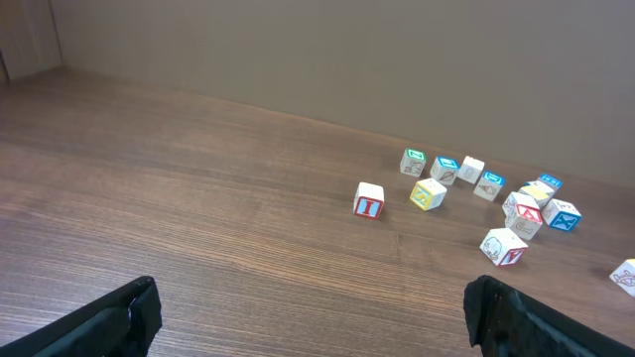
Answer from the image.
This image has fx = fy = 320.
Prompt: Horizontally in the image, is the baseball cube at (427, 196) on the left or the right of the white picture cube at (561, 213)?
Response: Left

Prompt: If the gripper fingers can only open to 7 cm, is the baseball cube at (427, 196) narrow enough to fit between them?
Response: Yes

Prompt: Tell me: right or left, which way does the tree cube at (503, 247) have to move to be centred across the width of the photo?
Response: Left

